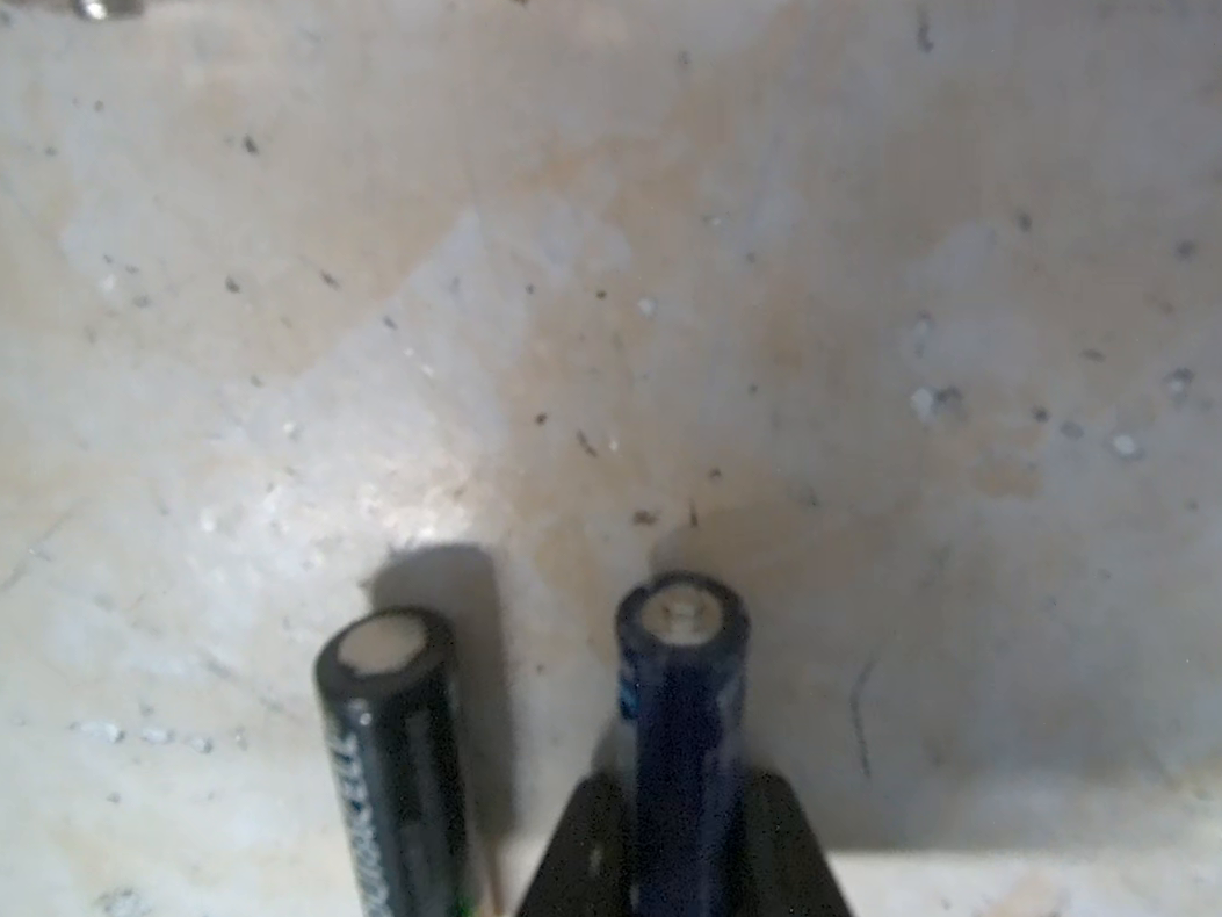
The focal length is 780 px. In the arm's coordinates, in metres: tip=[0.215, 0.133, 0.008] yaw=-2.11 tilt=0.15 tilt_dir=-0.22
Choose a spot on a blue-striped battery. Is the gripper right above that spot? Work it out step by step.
Blue-striped battery: pixel (680, 622)
Spot straight below the gripper: (686, 833)
Offset right in the picture ≈ -0.001 m
Offset up in the picture ≈ 0.033 m
Picture right, in the arm's axes = (cos(yaw), sin(yaw)) = (cos(-2.11), sin(-2.11)) = (-0.513, -0.858)
Picture up, in the arm's axes = (-sin(yaw), cos(yaw)) = (0.858, -0.513)
Move = offset right × picture right + offset up × picture up = -0.001 × (-0.513, -0.858) + 0.033 × (0.858, -0.513) = (0.029, -0.016) m
Target = tip + move = (0.215, 0.133) + (0.029, -0.016) = (0.244, 0.117) m
Distance to move = √(0.029² + (-0.016)²) = 0.033 m
Lined up (within 0.02 m)? 0.033 ≥ 0.02, so no
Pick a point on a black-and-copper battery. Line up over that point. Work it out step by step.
Black-and-copper battery: pixel (387, 691)
Spot straight below the gripper: (686, 833)
Offset right in the picture ≈ -0.029 m
Offset up in the picture ≈ 0.028 m
Picture right, in the arm's axes = (cos(yaw), sin(yaw)) = (cos(-2.11), sin(-2.11)) = (-0.513, -0.858)
Picture up, in the arm's axes = (-sin(yaw), cos(yaw)) = (0.858, -0.513)
Move = offset right × picture right + offset up × picture up = -0.029 × (-0.513, -0.858) + 0.028 × (0.858, -0.513) = (0.039, 0.011) m
Target = tip + move = (0.215, 0.133) + (0.039, 0.011) = (0.254, 0.144) m
Distance to move = √(0.039² + 0.011²) = 0.041 m
Already lined up (within 0.02 m)? 0.041 ≥ 0.02, so no
